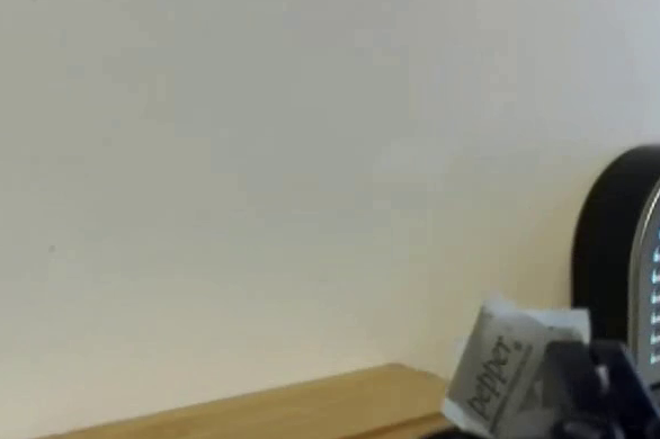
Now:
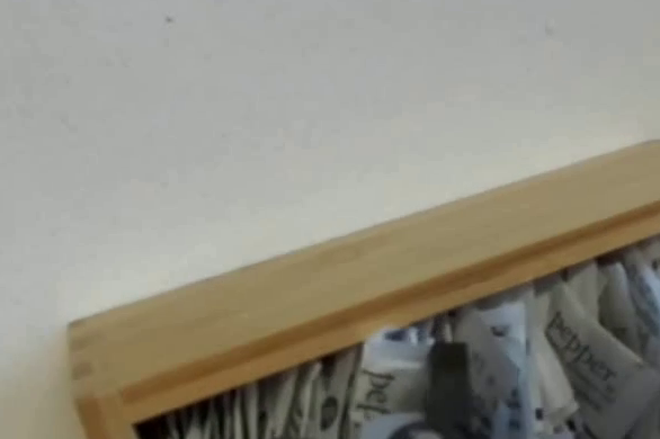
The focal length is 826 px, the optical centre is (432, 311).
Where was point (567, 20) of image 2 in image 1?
[346, 275]
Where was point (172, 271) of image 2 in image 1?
[30, 429]
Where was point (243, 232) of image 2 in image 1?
[91, 403]
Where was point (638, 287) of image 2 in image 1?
out of view
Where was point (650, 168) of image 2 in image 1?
[390, 387]
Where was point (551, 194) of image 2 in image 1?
[322, 399]
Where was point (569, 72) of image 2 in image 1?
[343, 309]
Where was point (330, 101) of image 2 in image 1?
[174, 315]
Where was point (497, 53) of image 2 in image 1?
[296, 292]
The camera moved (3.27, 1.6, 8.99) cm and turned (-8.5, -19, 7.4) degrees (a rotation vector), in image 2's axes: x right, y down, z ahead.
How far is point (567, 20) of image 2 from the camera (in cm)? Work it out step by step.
In image 1: (346, 275)
Lens distortion: small
Without the rotation = (346, 275) rotated by (8.5, 19, -7.4) degrees = (612, 141)
Parallax in y = 141 - 20 = 121 px
Pixels from centre = 141 - 311 = -170 px
Depth = (focal length * move down - pixels from centre * move ahead) / parallax = (826 * 1.6 - (-170) * 8.99) / 121 = (1321.6 - (-1528.3)) / 121 = 2849.9 / 121 = 23.6 cm
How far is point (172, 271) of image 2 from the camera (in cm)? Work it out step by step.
In image 1: (30, 429)
Lens distortion: small
Without the rotation = (30, 429) rotated by (8.5, 19, -7.4) degrees = (342, 329)
Parallax in x = 342 - 172 = 170 px
Pixels from centre = 342 - 432 = -90 px
Depth = (focal length * move right - pixels from centre * move ahead) / parallax = (826 * 3.27 - (-90) * 8.99) / 170 = (2701.02 - (-809.1)) / 170 = 3510.12 / 170 = 20.6 cm
